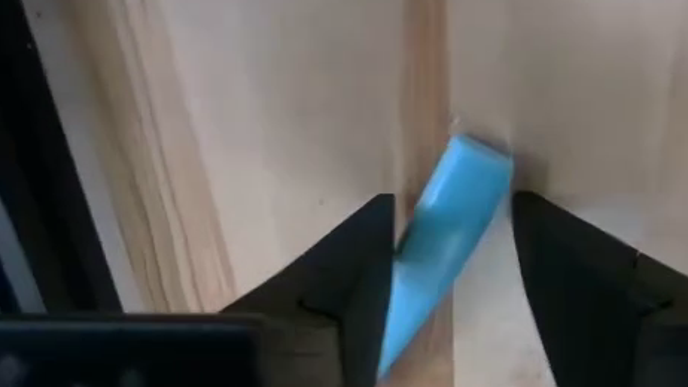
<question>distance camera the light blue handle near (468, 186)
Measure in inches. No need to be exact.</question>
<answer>About 4 inches</answer>
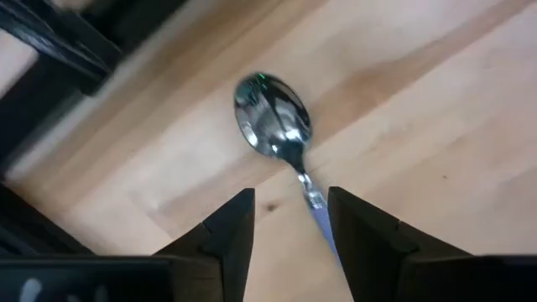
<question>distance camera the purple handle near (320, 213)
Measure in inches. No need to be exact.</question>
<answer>About 6 inches</answer>
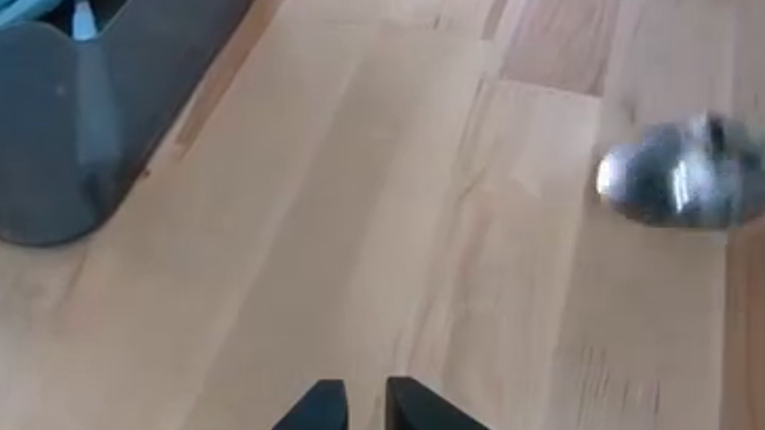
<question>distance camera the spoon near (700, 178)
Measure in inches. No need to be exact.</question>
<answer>About 8 inches</answer>
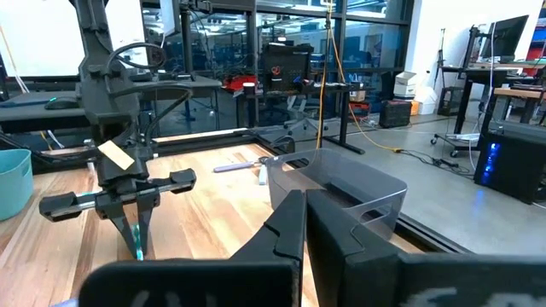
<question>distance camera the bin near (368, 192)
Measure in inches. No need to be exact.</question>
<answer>About 18 inches</answer>
